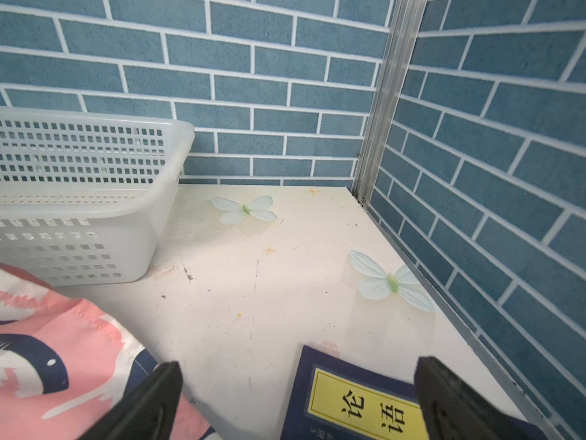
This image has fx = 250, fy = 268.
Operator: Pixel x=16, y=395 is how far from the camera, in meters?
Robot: That's 0.161 meters.
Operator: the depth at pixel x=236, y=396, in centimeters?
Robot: 18.6 centimeters or so.
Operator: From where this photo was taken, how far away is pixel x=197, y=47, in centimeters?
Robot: Maybe 36.6 centimeters.
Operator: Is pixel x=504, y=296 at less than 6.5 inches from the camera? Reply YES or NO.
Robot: NO.
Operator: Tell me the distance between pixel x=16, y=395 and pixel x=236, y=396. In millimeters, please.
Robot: Roughly 147 millimeters in a straight line.
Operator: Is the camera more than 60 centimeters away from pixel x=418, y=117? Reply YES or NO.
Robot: NO.
